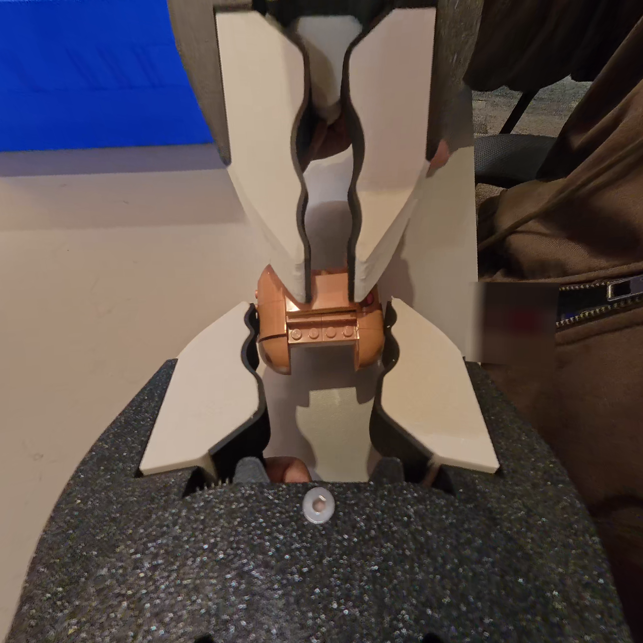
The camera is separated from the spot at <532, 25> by 19.1 cm.
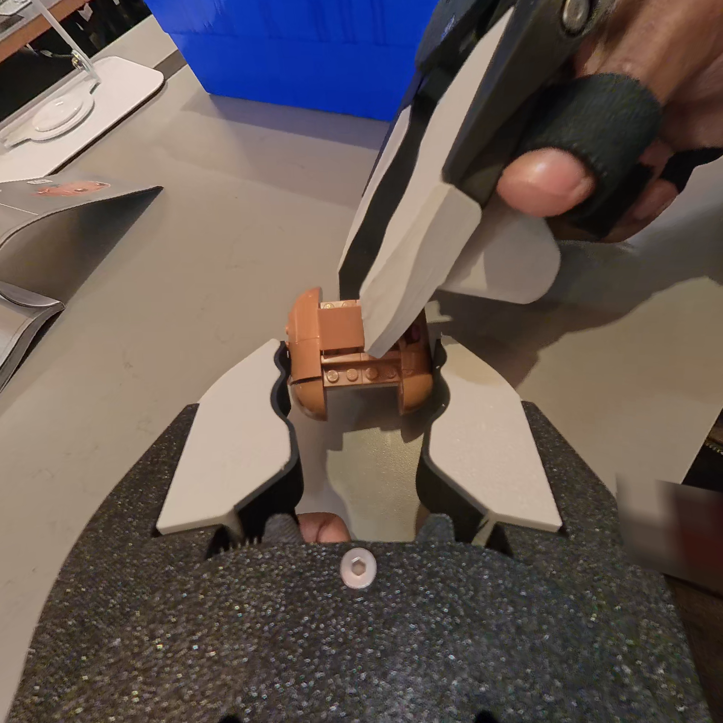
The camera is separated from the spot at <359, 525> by 14.4 cm.
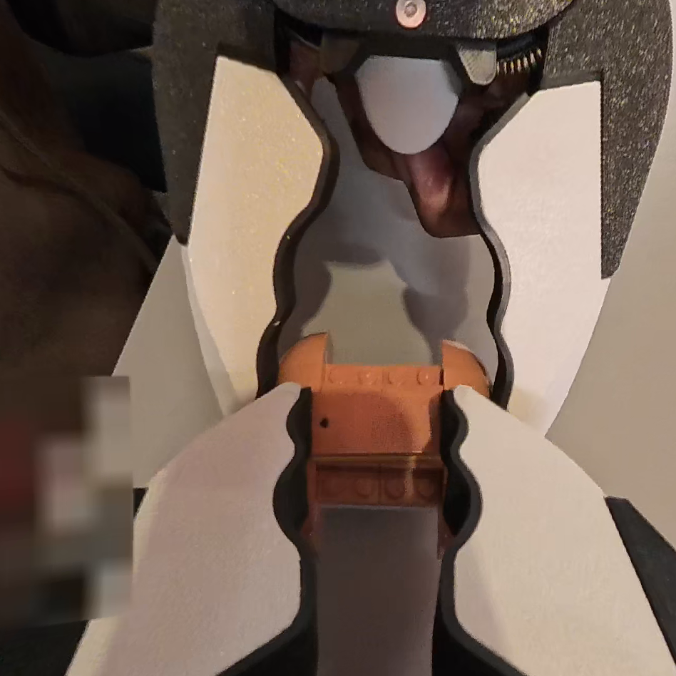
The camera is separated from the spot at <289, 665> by 6.6 cm.
